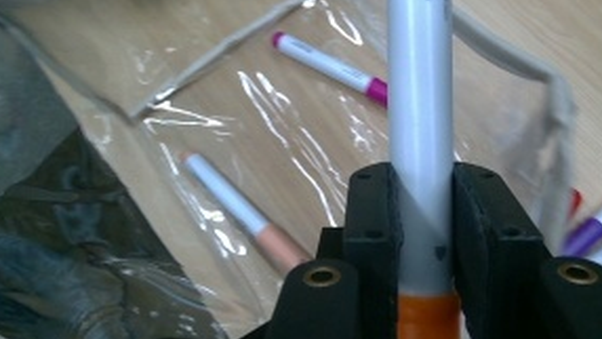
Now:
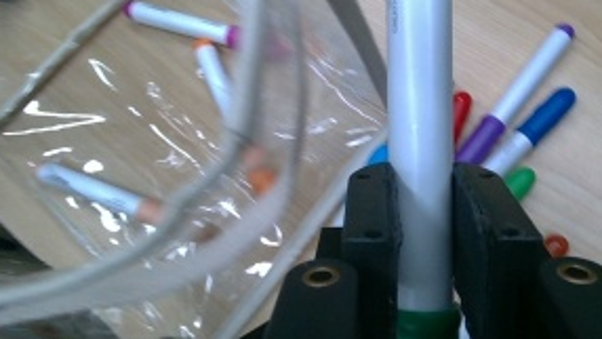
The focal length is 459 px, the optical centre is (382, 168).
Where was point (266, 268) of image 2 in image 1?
hidden
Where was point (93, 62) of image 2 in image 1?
[241, 74]
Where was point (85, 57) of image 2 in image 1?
[234, 68]
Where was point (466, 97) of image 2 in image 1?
[576, 196]
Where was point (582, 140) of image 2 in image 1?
out of view
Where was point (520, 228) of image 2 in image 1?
on the gripper
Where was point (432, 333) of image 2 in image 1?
moved
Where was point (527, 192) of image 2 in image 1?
out of view
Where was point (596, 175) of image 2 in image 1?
out of view
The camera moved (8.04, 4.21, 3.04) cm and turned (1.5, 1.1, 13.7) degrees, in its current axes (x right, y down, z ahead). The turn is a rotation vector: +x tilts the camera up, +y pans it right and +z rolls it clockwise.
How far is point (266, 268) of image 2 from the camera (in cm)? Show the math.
Match in image 1: hidden, so can't triangulate
Depth by eye ≈ 28.5 cm
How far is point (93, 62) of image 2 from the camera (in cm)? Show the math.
Match in image 1: (241, 74)
Lens distortion: small
Corrected for the turn = (241, 74) rotated by (-1.5, -1.1, -13.7) degrees = (215, 123)
Parallax in x = 215 - 93 = 122 px
Pixels from centre = 215 - 382 = -167 px
Depth = (focal length × move right - pixels from centre × move ahead) / parallax = (459 × 8.04 - (-167) × 3.04) / 122 = (3690.36 - (-507.68)) / 122 = 4198.04 / 122 = 34.4 cm
